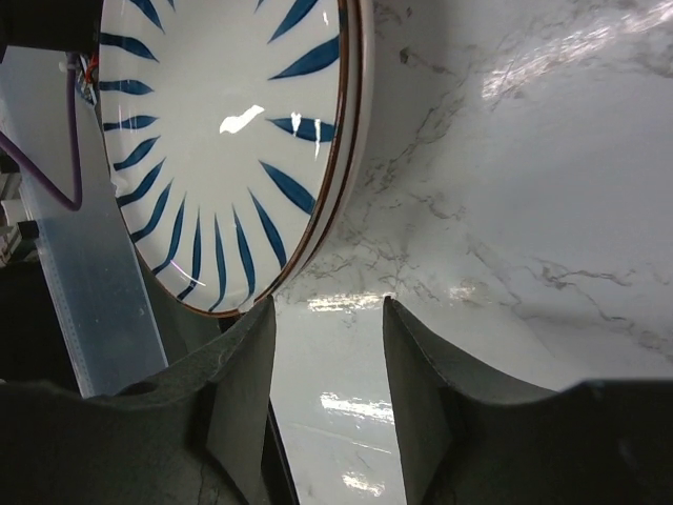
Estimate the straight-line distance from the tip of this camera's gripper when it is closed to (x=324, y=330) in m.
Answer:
0.081

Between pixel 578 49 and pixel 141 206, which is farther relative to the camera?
pixel 141 206

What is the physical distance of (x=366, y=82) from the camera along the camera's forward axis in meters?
0.126

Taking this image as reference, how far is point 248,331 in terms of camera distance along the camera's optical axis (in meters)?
0.110

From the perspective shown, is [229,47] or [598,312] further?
[229,47]

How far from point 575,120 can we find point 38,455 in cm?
14.4

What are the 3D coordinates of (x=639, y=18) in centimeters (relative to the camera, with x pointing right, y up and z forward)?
(8.1, 6.2, 10.8)

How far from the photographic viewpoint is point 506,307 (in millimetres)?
151

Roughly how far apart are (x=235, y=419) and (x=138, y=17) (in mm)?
232

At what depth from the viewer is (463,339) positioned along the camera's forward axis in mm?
167

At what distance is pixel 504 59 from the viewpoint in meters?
0.133

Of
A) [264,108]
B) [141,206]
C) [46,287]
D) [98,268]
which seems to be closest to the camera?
[264,108]

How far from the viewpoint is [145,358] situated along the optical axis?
432 mm

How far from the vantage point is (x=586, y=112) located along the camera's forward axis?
4.75 inches

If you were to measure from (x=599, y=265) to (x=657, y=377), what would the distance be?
0.128ft

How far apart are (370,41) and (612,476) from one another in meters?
0.123

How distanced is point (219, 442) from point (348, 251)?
0.440ft

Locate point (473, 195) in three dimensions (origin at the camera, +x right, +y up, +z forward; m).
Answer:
(0.051, 0.021, 0.150)

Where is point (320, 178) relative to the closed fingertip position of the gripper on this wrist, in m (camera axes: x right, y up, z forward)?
(-0.003, 0.048, 0.002)

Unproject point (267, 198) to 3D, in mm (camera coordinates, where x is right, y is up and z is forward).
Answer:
(-28, 23, 175)

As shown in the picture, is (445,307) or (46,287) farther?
(46,287)

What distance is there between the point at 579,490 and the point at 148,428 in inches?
1.77

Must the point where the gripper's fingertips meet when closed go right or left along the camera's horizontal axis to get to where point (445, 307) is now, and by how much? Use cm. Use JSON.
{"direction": "right", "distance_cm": 4.8}

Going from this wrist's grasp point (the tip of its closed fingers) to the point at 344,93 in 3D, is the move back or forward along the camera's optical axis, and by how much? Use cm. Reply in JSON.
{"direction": "back", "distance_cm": 2.6}

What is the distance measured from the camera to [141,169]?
0.809ft

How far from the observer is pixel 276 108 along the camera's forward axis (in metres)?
0.164

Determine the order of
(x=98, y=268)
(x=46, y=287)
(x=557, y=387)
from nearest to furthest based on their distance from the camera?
(x=557, y=387)
(x=98, y=268)
(x=46, y=287)
